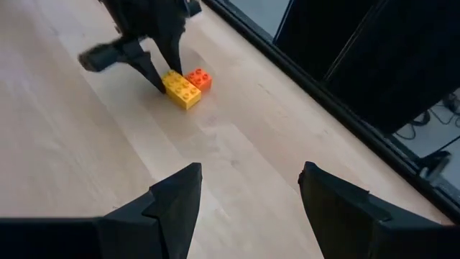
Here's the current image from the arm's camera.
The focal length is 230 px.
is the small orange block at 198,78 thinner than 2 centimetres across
no
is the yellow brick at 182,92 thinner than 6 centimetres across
yes
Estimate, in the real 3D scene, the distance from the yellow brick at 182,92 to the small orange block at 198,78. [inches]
1.5 inches
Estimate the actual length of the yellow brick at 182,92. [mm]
66 millimetres
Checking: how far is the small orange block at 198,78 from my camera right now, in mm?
373 millimetres
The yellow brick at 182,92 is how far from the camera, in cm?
35.5 centimetres
